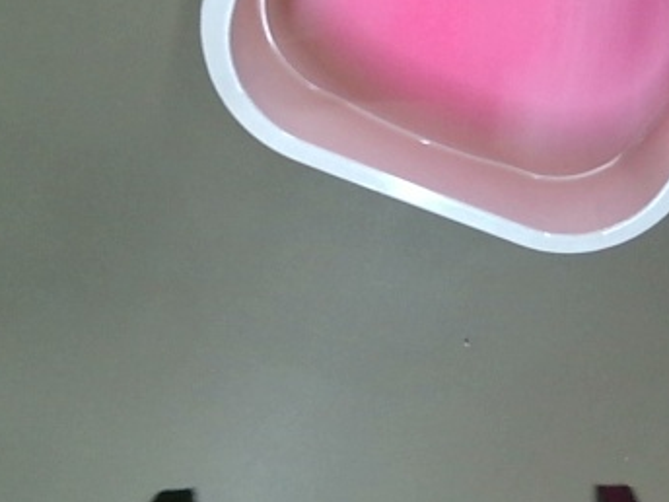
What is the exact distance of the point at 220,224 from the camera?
1.864ft

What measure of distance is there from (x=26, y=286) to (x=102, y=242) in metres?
0.085

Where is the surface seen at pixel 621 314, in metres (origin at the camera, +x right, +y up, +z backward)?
(0.225, -0.050, -0.566)

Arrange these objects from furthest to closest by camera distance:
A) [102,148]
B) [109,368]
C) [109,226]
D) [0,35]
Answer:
[109,368] > [109,226] > [102,148] > [0,35]

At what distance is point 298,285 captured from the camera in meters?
0.593

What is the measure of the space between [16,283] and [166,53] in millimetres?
246

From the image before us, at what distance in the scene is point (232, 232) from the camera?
0.570 meters

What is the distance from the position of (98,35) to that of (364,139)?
22.5cm

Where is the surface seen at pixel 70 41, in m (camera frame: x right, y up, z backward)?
(-0.163, 0.132, -0.497)

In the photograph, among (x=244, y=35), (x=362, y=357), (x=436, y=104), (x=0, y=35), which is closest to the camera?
(x=244, y=35)

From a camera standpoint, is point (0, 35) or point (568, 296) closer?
point (0, 35)

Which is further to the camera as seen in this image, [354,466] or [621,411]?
[354,466]

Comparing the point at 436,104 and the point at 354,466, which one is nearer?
the point at 436,104

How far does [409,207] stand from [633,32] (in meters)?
0.229

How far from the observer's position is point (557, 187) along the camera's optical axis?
376 mm

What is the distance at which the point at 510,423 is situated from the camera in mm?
654

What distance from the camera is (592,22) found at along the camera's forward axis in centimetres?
33.4

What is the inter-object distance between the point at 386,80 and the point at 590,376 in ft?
1.193

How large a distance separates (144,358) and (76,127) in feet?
0.709

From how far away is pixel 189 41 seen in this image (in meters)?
0.486

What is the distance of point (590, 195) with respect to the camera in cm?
37.0

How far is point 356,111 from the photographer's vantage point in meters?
0.370

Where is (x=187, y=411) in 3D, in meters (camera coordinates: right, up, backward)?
(-0.127, -0.142, -0.696)
